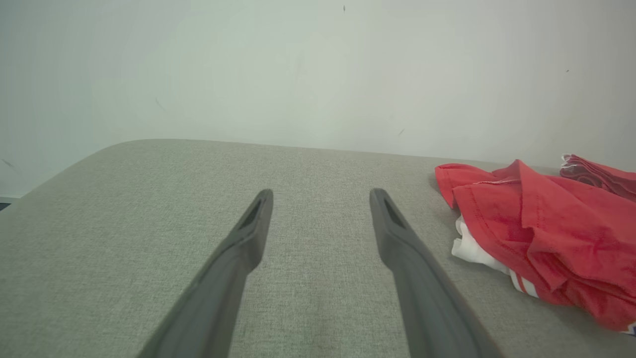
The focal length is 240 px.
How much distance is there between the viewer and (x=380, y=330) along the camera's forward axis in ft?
0.57

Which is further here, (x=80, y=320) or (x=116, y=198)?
(x=116, y=198)

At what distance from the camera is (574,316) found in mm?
196

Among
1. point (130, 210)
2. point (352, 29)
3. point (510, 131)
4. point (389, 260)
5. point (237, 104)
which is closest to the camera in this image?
point (389, 260)

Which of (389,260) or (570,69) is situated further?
(570,69)

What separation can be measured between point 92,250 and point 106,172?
16.3 cm

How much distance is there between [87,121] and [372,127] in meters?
0.69

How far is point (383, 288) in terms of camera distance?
0.663 feet

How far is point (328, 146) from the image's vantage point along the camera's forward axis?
0.62 metres

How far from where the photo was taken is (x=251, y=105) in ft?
1.83

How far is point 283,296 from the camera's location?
19.0 cm

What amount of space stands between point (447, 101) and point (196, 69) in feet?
1.94

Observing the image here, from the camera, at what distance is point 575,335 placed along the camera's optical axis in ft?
0.60

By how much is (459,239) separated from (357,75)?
0.44 metres

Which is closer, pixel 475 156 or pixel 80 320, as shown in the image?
pixel 80 320

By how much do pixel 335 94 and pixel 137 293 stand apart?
51.7 cm

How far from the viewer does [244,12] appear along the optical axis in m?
0.47

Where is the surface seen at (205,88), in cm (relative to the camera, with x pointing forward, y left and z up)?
(53.5, 25.7, 22.9)

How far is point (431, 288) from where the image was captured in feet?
0.21

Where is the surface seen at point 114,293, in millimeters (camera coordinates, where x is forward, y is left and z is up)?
(178, 159, -81)

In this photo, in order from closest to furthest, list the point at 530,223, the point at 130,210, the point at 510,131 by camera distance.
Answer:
the point at 530,223 < the point at 130,210 < the point at 510,131

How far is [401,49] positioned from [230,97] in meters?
0.40

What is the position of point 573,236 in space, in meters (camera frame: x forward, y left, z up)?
(0.194, -0.218, -0.041)
